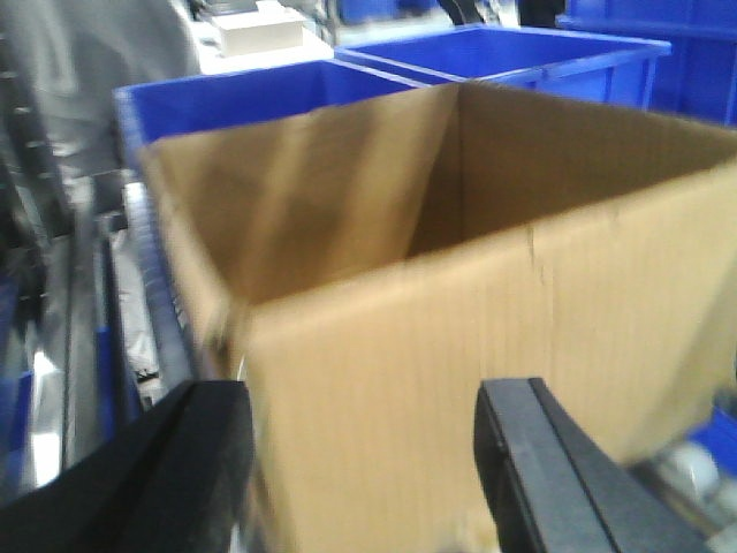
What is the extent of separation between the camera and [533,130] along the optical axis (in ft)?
1.663

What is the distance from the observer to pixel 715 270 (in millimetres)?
316

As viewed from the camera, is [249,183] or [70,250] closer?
[249,183]

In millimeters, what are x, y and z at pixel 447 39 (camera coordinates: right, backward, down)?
(163, -995, -368)

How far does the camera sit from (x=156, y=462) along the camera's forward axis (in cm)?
8.4

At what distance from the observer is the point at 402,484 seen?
0.268 meters

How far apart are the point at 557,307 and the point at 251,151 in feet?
1.073

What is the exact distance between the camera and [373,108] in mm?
545

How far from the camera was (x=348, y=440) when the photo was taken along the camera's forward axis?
9.48 inches

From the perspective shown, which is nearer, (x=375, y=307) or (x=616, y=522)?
(x=616, y=522)

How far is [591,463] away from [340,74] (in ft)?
2.816

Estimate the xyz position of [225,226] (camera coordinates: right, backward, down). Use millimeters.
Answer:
(-119, -520, -22)

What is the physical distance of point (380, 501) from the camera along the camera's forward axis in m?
0.266

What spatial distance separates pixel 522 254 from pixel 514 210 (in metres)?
0.313

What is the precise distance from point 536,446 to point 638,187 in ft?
1.268

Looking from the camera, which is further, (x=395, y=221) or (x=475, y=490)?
(x=395, y=221)

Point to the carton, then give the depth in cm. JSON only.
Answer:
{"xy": [462, 287], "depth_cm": 23.6}

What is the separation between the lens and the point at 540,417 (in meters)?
0.093
